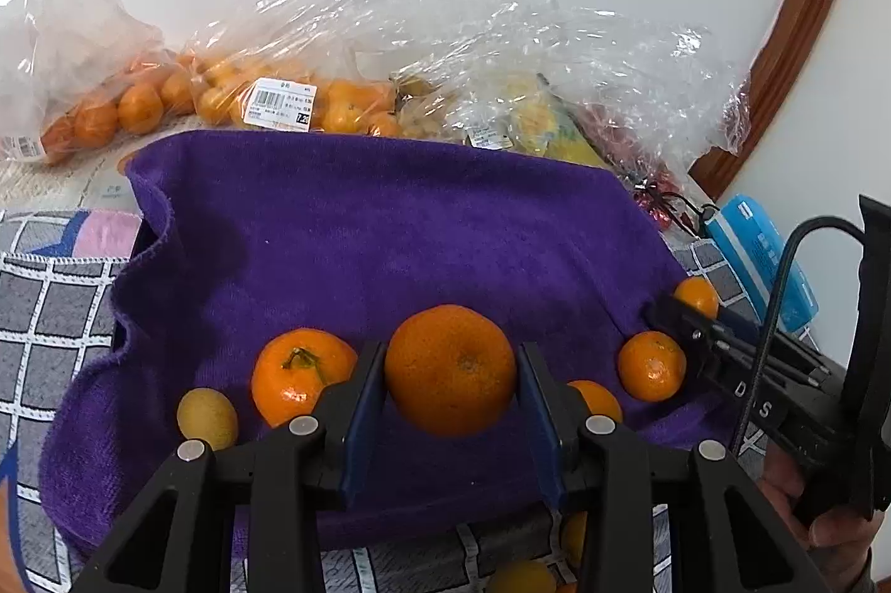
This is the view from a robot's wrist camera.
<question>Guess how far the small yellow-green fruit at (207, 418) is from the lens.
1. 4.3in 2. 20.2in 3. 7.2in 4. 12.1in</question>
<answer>1.</answer>
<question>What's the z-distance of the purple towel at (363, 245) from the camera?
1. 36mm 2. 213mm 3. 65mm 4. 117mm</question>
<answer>2.</answer>
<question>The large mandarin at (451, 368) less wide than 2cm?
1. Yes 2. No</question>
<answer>2.</answer>
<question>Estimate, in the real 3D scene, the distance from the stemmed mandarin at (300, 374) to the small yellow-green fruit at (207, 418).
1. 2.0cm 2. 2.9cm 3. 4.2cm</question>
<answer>3.</answer>
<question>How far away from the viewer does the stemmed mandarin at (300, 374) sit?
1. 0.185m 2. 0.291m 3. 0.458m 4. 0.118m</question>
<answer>4.</answer>
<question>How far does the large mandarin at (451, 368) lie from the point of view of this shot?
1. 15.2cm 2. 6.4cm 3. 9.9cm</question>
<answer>3.</answer>
